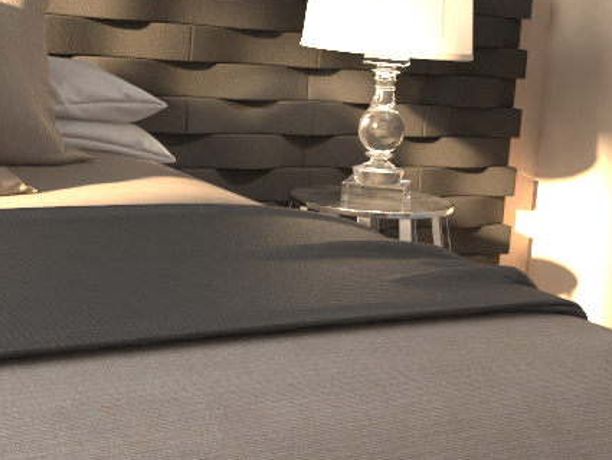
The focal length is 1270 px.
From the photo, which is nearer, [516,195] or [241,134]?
[241,134]

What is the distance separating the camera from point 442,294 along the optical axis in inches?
70.8

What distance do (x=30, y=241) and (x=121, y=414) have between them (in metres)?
0.56

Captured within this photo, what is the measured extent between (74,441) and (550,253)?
10.5ft

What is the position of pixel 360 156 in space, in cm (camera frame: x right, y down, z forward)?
(17, -22, 390)

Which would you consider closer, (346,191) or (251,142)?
(346,191)

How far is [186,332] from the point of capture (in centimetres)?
153

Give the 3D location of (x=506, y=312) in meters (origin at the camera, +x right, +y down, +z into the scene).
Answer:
(0.29, 0.12, 1.85)

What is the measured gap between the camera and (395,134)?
3423mm

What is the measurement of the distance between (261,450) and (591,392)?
0.50 m

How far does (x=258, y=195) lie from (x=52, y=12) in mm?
784

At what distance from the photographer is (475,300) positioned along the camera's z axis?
1.80 meters

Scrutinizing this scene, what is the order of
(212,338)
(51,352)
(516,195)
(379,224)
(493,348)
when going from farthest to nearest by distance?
1. (516,195)
2. (379,224)
3. (493,348)
4. (212,338)
5. (51,352)

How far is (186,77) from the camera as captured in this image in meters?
3.62

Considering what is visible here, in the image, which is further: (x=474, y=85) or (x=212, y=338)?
(x=474, y=85)

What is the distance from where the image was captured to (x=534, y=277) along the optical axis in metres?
4.41

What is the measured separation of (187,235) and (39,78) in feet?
2.76

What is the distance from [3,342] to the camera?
1.45 meters

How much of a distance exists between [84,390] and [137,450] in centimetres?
10

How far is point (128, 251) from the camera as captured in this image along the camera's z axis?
185 cm

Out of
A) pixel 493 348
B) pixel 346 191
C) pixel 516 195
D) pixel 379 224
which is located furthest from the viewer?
pixel 516 195

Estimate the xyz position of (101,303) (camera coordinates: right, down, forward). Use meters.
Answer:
(-0.24, 0.09, 1.59)

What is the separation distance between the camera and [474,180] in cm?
419
